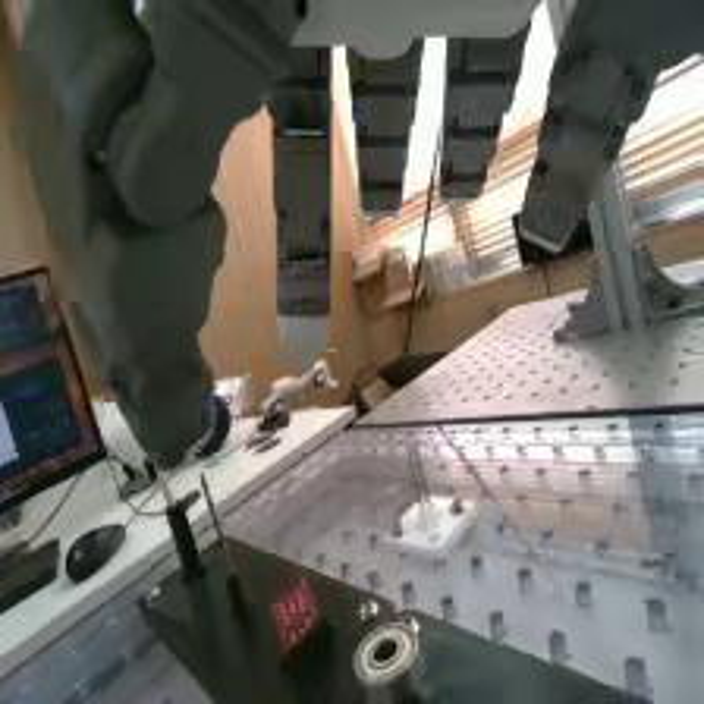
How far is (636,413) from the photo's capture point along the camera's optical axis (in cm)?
27.5

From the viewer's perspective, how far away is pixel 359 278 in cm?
348.9

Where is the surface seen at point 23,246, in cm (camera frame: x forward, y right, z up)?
(226.2, -176.4, 41.4)

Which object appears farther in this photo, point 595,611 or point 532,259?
point 532,259

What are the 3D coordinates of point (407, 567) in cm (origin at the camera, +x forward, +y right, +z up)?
(22.4, 2.6, -8.5)

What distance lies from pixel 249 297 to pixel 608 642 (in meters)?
2.860

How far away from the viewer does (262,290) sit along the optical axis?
295.2 cm

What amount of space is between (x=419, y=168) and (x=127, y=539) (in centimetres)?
294.6

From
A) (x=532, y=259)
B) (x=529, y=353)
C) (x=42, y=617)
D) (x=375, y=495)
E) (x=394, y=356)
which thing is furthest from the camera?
(x=394, y=356)

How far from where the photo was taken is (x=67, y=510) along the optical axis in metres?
0.986

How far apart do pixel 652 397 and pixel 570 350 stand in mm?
155

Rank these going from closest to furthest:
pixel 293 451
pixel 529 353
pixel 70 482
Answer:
pixel 529 353
pixel 293 451
pixel 70 482

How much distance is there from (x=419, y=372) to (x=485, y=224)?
0.816 meters

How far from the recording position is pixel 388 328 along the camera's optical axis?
346.1 centimetres

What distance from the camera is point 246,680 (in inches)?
7.33

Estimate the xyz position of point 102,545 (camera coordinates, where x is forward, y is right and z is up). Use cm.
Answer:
(61.7, -36.7, -21.2)

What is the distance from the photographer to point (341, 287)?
11.447 ft

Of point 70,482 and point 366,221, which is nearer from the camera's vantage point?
point 70,482

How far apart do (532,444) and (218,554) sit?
229 millimetres

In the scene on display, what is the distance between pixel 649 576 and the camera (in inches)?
6.33

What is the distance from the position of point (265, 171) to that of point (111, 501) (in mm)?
2497

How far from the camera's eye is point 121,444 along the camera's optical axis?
0.946m

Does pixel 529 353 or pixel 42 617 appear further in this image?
pixel 42 617
